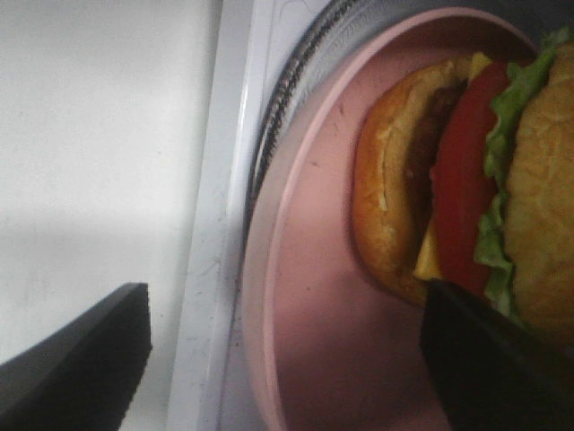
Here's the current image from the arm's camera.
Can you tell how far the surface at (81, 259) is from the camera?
17.7 cm.
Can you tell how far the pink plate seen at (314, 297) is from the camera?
17.1 cm.
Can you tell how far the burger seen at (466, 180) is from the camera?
13.1 cm.
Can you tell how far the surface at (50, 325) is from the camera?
17.3 cm.
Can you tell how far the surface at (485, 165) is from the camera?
13.1 cm.
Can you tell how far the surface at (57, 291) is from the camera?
17.4 cm.
